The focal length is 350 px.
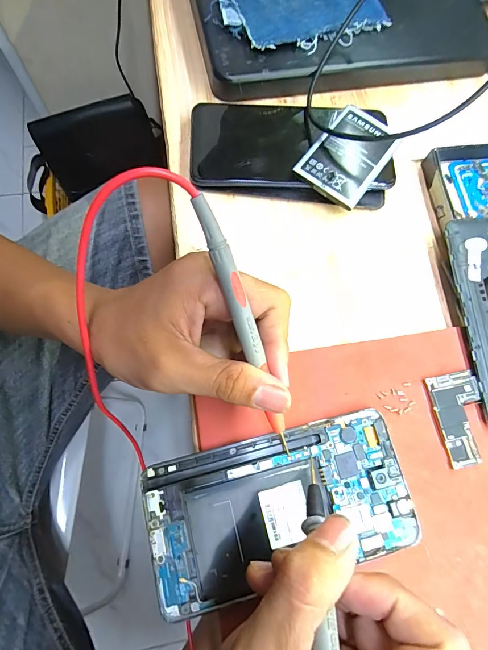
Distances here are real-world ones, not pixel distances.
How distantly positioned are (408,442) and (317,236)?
158 mm

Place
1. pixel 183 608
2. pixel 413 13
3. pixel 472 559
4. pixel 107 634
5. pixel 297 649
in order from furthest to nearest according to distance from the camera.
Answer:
pixel 107 634, pixel 413 13, pixel 472 559, pixel 183 608, pixel 297 649

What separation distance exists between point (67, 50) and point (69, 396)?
76.8 centimetres

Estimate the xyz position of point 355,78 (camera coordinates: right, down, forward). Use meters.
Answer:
(0.095, -0.210, 0.296)

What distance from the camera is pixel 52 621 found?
354 millimetres

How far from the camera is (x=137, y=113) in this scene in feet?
2.60

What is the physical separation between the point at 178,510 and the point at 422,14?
17.33 inches

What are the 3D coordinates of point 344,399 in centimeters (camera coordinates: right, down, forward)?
(6.4, 4.8, 22.2)

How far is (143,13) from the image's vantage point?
2.351 ft

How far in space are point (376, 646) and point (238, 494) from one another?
0.09 metres

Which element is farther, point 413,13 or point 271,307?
point 413,13

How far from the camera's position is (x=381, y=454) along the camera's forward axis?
0.21 metres

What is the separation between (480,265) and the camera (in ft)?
0.79

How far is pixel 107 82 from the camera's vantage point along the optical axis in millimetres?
767

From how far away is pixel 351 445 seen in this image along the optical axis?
0.682 ft

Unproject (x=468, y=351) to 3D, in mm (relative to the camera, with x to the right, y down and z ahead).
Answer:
(151, 18, 233)

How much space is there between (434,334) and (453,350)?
1.5cm

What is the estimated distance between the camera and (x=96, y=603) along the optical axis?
29.32 inches

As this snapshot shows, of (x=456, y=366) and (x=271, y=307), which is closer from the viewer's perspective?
(x=271, y=307)

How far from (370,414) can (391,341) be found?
54 millimetres

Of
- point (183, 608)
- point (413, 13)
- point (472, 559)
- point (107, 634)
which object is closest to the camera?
point (183, 608)

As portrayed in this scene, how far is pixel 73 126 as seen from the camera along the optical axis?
788 millimetres

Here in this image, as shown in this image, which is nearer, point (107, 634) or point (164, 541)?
point (164, 541)
